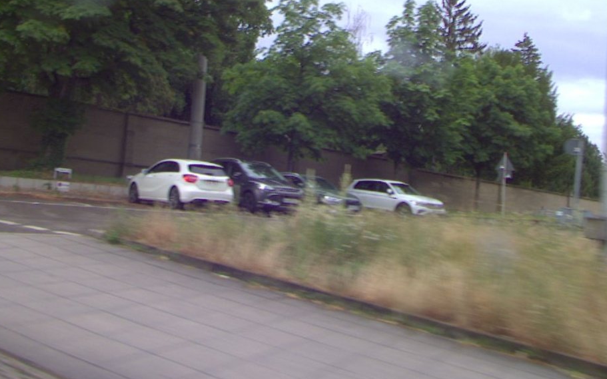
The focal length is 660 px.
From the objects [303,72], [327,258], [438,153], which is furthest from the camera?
[438,153]

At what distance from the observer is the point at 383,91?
26.9m

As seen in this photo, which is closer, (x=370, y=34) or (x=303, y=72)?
(x=303, y=72)

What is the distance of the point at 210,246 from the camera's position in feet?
28.6

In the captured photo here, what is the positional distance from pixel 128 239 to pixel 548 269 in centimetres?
567

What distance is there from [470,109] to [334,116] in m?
10.7

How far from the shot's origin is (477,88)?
3588 centimetres

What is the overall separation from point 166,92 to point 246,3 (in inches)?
646

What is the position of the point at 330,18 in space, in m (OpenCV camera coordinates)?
(1.15, -6.90, 27.32)

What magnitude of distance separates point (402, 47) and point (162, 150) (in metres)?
12.6

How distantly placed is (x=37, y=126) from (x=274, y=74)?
10.1 metres

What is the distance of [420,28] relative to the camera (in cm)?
3110

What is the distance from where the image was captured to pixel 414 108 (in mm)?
29556

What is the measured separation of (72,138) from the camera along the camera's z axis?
2469cm

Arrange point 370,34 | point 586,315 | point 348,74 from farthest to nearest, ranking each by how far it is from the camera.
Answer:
1. point 370,34
2. point 348,74
3. point 586,315

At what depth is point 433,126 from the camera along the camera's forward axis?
31.2 m

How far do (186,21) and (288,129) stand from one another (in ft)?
19.6

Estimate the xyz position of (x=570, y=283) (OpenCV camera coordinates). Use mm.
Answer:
(3103, 1044, 7825)

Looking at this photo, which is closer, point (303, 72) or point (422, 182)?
point (303, 72)

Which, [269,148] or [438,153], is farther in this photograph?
[438,153]

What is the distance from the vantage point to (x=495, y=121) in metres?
33.6

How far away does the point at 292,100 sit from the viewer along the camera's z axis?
26.3 m

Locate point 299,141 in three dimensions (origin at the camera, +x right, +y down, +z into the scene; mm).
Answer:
(-178, -1813, 25433)
